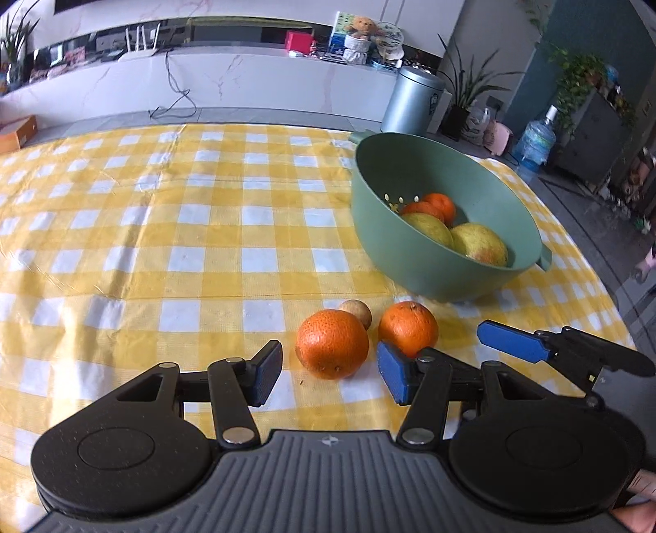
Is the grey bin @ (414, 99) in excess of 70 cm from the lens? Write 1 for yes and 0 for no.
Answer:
1
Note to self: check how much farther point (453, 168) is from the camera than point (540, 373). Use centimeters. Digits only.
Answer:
8.8
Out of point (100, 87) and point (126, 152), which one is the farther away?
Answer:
point (100, 87)
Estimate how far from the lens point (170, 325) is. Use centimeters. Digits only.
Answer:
19.7
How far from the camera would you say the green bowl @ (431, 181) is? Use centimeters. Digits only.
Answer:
34.3
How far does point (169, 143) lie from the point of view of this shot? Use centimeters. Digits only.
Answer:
34.5
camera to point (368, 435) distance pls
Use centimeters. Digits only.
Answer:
6.1
